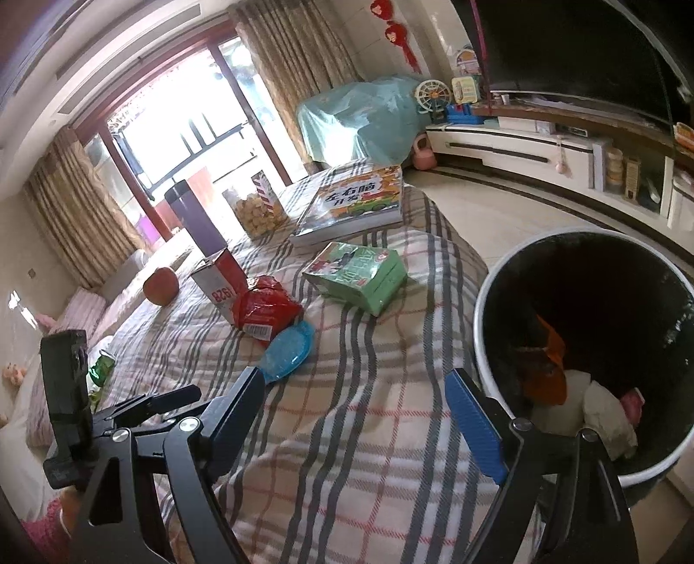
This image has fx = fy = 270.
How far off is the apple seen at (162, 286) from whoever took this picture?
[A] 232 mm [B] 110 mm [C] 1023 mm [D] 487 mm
D

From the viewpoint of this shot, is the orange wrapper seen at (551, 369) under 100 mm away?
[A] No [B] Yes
A

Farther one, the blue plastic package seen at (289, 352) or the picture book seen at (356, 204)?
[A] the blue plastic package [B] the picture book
B

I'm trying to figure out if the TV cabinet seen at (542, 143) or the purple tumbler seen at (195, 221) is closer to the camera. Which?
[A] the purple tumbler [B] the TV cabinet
A

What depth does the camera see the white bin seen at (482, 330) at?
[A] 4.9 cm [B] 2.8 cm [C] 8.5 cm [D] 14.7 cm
D

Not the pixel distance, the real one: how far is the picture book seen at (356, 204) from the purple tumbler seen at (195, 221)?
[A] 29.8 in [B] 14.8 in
B

